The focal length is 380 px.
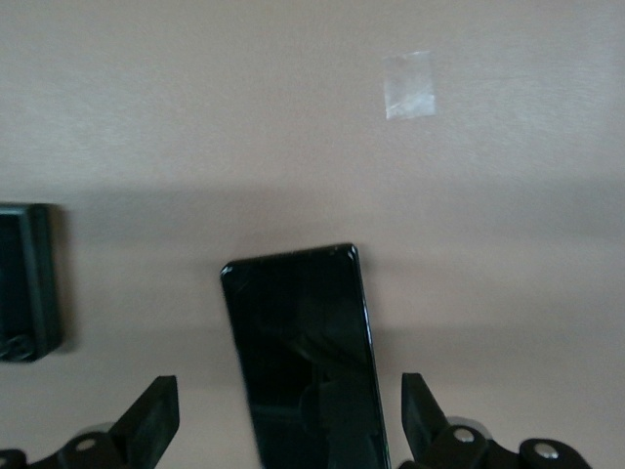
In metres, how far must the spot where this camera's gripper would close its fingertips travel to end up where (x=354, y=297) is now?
0.05

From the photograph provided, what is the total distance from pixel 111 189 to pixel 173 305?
0.07m

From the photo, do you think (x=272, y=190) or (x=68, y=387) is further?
(x=68, y=387)

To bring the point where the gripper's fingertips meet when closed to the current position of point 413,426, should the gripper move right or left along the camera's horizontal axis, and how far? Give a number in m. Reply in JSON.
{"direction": "right", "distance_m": 0.044}

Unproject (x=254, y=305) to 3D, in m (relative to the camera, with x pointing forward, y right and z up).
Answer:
(0.193, -0.031, -0.034)

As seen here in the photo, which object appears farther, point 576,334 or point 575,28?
point 576,334

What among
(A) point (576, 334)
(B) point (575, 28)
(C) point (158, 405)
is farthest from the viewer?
(A) point (576, 334)

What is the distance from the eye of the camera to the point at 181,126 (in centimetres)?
18.5

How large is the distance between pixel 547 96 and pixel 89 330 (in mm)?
264

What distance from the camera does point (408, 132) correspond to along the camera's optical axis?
18.2 centimetres

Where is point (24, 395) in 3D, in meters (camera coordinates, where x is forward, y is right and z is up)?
(0.214, -0.166, -0.089)

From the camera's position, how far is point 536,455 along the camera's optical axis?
94mm

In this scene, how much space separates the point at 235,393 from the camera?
210mm

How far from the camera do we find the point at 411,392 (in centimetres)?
13.3

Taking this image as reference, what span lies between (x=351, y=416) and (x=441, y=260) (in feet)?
0.32

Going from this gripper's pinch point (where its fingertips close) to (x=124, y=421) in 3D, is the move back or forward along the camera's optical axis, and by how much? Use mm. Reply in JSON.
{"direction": "back", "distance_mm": 48}

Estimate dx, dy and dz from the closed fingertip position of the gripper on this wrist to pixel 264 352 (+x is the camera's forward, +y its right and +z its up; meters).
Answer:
(0.033, -0.016, 0.003)

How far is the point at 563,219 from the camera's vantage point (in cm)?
18.7

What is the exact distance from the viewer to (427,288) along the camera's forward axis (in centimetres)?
19.6

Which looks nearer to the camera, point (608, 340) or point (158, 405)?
point (158, 405)

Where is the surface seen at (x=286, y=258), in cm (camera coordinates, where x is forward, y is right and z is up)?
(18.8, -1.4, -1.0)

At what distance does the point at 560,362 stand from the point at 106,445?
8.36 inches

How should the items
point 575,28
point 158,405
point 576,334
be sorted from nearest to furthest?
point 158,405 → point 575,28 → point 576,334

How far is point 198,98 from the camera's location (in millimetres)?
182

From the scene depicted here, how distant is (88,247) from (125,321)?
0.145 ft

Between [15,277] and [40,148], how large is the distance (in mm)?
66

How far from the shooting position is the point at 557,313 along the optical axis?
0.643 ft
